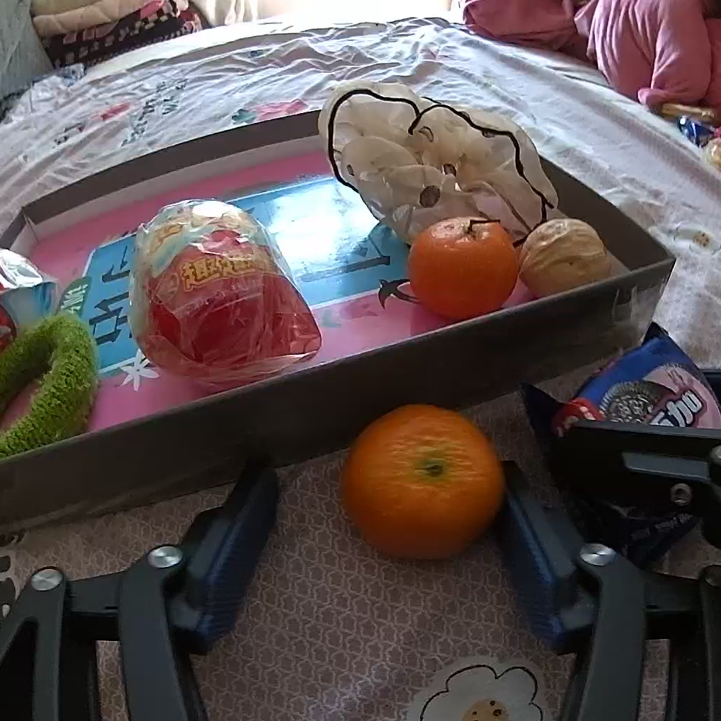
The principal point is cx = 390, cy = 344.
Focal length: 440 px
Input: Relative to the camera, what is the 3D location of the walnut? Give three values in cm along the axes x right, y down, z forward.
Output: (6.0, -3.3, 13.5)
